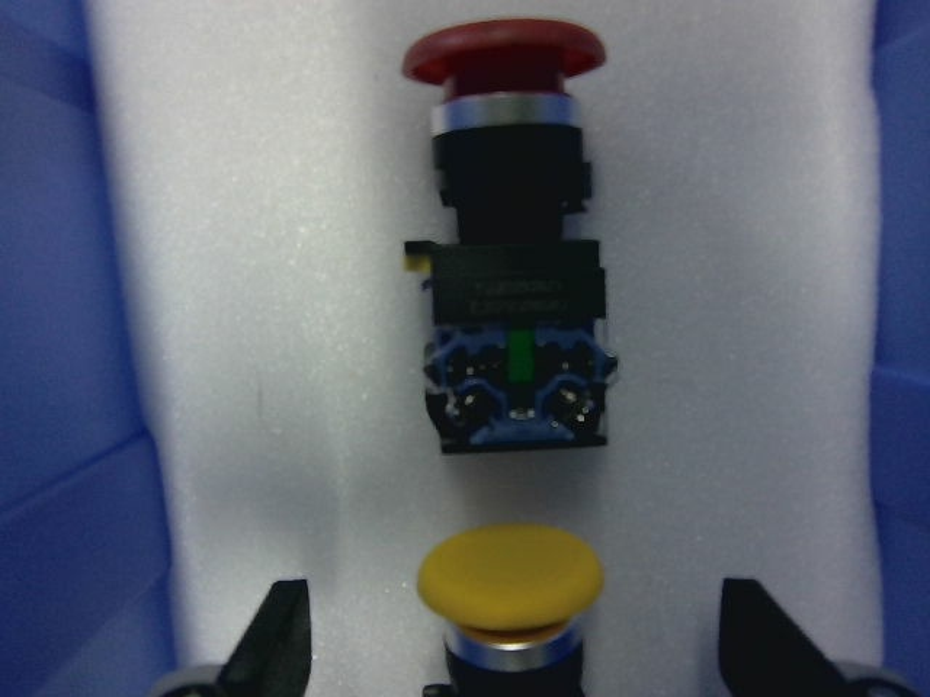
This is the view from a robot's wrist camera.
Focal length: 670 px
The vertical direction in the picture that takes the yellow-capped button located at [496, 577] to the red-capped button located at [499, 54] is up.
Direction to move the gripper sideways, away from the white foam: right.
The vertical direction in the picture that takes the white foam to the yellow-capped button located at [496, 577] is down.
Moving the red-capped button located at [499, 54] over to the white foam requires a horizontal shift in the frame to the left.
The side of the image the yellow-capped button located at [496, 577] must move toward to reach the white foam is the left.
